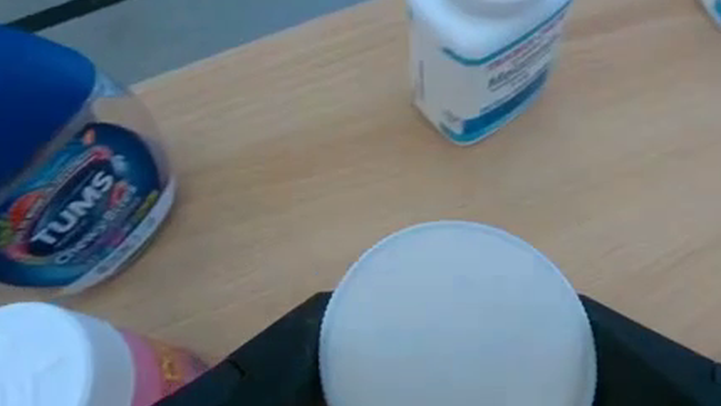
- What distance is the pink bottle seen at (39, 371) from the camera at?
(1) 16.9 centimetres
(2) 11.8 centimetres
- 2
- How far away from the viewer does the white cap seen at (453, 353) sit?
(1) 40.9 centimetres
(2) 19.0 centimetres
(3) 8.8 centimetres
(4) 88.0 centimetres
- 3
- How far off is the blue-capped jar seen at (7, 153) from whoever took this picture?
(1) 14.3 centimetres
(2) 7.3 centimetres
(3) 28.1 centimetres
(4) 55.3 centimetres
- 1
